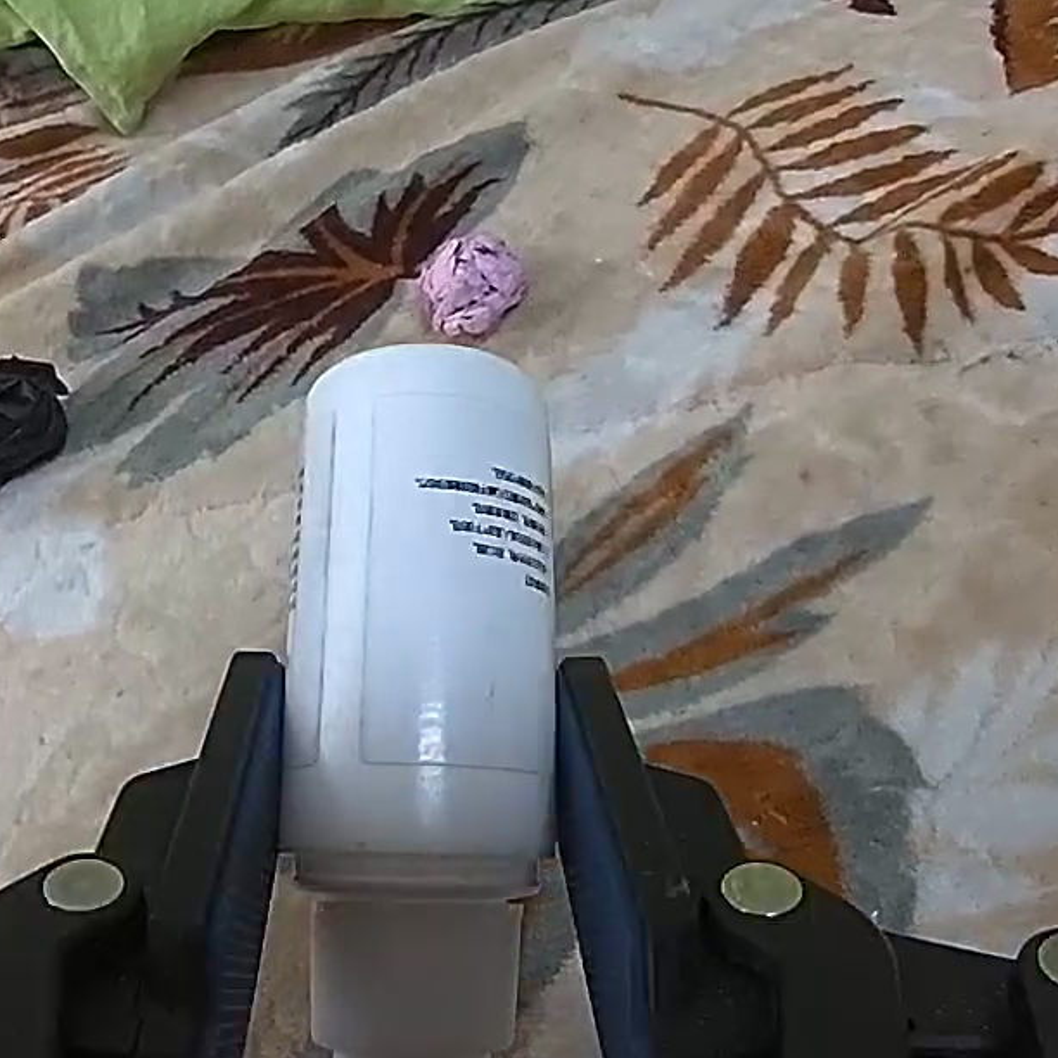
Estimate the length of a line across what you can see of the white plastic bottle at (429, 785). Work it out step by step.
Actual size ≈ 2.7 cm
Opposite edges: (284, 782), (551, 789)
Size in the image = √((551 - 284)² + (789 - 782)²) = 267 px
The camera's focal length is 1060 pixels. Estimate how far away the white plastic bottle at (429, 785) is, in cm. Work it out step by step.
Depth = focal length · actual size / size in the image = 1060 · 2.7 / 267 = 10.7 cm
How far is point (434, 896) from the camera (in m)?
0.099
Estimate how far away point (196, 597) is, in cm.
24.6
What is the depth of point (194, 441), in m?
0.287
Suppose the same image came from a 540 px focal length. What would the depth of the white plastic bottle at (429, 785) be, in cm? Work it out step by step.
Depth = focal length · actual size / size in the image = 540 · 2.7 / 267 = 5.5 cm
